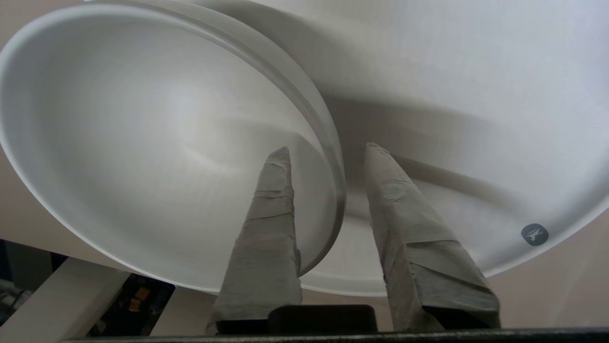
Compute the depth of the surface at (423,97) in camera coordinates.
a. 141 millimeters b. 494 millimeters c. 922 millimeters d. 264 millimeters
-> a. 141 millimeters
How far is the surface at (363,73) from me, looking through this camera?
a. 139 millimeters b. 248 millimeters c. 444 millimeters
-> a. 139 millimeters
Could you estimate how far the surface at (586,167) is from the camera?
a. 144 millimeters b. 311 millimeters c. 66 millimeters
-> a. 144 millimeters
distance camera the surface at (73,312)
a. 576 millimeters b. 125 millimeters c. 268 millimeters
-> c. 268 millimeters
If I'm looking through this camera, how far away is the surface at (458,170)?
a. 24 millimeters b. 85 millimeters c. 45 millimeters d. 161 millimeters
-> d. 161 millimeters
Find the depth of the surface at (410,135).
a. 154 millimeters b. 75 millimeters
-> a. 154 millimeters
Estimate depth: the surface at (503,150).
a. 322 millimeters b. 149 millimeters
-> b. 149 millimeters
